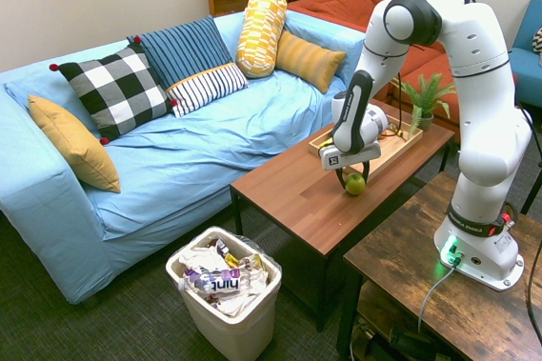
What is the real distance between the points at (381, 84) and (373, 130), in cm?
16.1
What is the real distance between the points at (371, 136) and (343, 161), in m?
0.206
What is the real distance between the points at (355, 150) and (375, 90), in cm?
18.2
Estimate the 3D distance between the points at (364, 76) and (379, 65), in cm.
4.5
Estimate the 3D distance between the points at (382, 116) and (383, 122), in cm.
1.7
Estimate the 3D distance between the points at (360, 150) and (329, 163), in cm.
20.7
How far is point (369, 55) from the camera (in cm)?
93.6
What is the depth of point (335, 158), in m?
1.227
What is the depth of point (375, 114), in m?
1.078
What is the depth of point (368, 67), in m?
0.939
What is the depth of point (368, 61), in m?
0.940
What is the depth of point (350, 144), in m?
1.034
